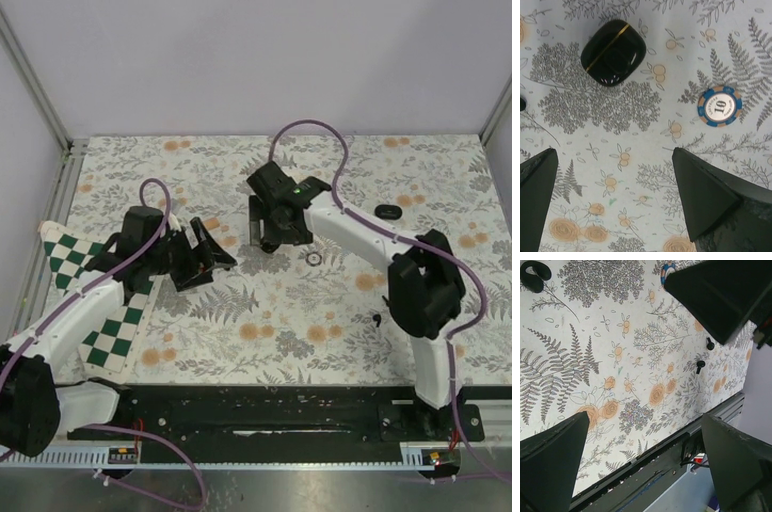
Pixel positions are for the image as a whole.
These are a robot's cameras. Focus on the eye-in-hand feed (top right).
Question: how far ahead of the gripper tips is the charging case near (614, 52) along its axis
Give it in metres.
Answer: The charging case near (614, 52) is 0.085 metres ahead.

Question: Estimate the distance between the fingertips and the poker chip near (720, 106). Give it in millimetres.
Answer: I'd put it at 125 millimetres.

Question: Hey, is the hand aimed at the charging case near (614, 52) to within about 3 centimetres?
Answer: Yes

